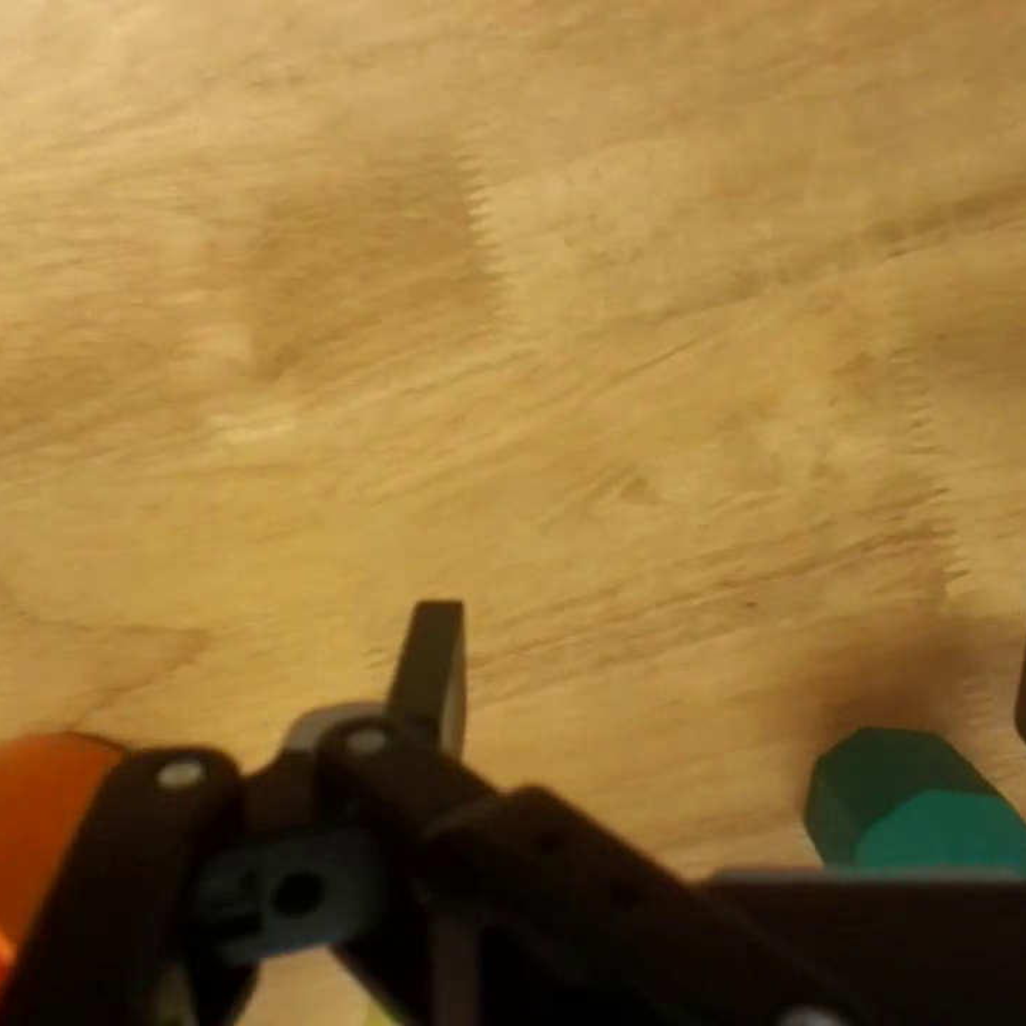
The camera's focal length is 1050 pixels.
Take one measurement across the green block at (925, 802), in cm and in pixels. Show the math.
Real size ≈ 4.3 cm
Edges: (807, 799), (1011, 805)
Apparent size = √((1011 - 807)² + (805 - 799)²) = 204 px
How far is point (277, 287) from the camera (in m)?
0.231
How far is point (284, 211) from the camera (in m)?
0.229
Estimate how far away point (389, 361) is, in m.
0.232
